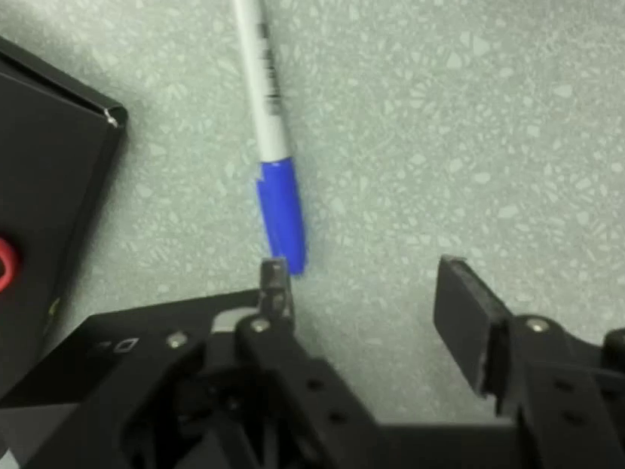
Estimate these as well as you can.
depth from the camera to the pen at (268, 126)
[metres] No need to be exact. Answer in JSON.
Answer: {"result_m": 0.22}
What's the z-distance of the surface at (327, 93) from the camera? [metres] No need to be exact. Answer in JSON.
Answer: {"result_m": 0.22}
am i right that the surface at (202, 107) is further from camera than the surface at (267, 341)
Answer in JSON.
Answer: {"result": true}
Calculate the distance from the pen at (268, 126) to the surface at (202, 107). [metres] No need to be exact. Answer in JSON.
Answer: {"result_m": 0.03}
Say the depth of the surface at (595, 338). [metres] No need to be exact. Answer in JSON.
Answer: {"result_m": 0.24}
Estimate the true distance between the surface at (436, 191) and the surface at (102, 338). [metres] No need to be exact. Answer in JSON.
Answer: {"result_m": 0.16}
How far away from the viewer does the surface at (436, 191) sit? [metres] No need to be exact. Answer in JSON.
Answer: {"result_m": 0.22}
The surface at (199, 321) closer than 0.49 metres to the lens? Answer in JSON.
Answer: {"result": true}
